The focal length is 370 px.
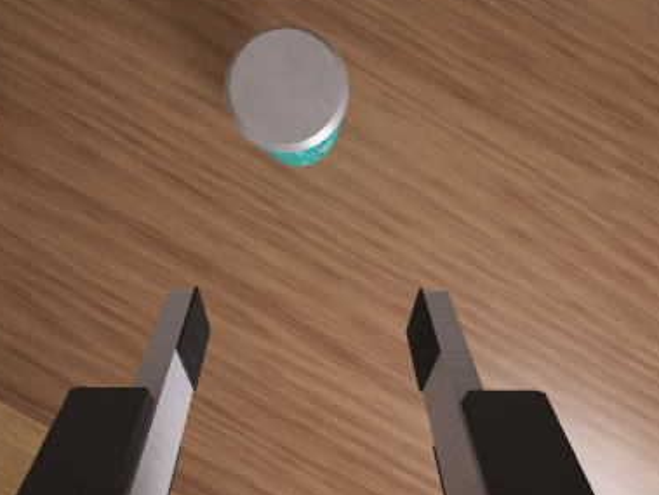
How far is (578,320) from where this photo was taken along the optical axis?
1.112 ft

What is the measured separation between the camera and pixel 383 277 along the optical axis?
327 mm

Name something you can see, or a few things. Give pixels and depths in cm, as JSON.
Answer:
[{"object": "can", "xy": [287, 92], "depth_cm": 18.3}]

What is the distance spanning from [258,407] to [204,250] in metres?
0.152

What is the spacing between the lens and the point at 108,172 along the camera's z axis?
30.3 cm

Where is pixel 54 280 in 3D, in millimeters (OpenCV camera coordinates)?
(-247, 29, 317)

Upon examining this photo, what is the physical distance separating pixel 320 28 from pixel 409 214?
172mm

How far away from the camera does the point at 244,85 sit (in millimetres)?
182

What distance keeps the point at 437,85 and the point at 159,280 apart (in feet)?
0.961

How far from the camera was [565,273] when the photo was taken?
1.088ft

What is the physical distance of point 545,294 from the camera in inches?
13.15

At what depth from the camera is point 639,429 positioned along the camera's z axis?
357mm

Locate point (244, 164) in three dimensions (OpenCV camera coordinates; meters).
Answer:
(-0.074, -0.072, 0.306)

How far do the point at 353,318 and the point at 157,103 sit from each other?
253 mm

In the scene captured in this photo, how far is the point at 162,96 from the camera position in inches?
11.60
